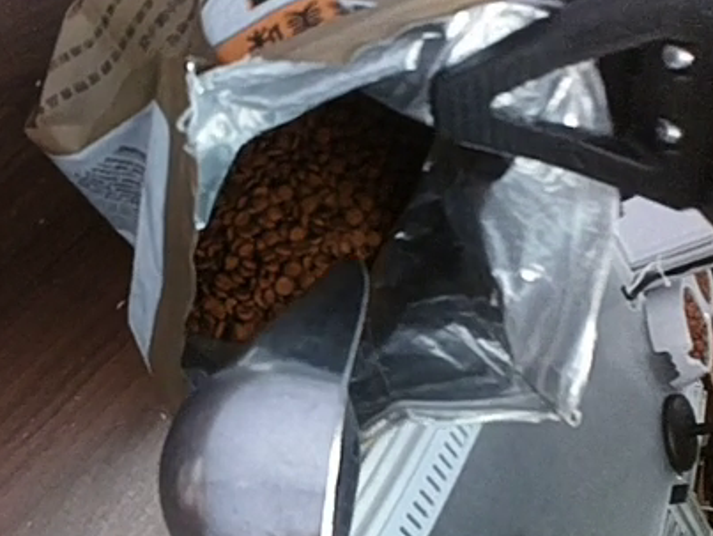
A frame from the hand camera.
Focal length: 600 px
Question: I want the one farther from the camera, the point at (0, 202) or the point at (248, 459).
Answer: the point at (0, 202)

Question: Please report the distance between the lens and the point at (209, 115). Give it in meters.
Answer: approx. 0.129 m

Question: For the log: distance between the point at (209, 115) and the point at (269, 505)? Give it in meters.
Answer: approx. 0.084 m

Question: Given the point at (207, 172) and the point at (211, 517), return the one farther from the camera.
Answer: the point at (207, 172)

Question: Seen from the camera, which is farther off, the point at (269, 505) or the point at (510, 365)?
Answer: the point at (510, 365)

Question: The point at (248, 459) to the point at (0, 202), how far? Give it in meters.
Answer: approx. 0.268 m

